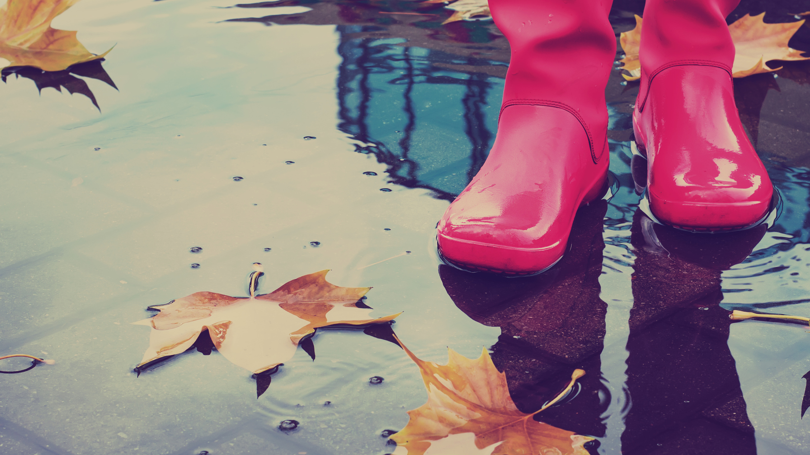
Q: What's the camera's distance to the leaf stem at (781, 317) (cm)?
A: ~91.9cm
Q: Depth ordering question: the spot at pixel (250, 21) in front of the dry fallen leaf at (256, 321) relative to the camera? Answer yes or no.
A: no
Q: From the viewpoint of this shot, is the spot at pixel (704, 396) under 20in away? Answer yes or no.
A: no
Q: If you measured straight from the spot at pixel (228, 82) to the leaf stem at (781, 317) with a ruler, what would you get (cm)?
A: ~57.5cm
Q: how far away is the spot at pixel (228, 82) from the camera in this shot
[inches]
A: ~48.7in
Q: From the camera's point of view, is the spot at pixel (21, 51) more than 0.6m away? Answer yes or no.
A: yes
